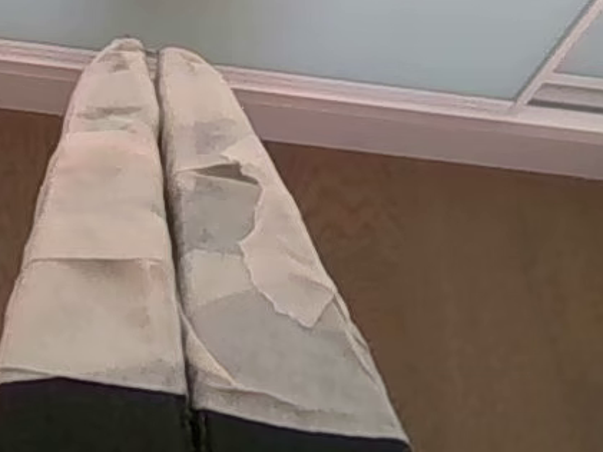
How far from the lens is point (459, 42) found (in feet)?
2.744

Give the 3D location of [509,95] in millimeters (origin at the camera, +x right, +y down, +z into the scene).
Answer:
(183, -123, 907)

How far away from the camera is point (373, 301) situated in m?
0.876

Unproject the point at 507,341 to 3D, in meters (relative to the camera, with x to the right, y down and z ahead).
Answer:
(0.174, 0.099, 0.901)

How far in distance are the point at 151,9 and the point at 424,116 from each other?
28.4 centimetres

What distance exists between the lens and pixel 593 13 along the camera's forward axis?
2.644 feet

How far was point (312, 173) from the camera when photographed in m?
0.917

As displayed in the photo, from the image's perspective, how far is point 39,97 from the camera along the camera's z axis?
0.843m

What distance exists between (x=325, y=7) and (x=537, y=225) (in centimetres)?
32.3

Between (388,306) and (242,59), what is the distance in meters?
0.256

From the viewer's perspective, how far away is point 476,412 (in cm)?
86.1

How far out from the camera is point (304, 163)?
3.020 ft

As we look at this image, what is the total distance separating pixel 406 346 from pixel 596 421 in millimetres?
170

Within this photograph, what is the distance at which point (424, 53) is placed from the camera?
2.772ft

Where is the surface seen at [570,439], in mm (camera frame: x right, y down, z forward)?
(216, 177, 880)

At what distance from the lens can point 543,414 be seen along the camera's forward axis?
0.881 meters

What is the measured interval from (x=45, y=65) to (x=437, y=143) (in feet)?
1.261
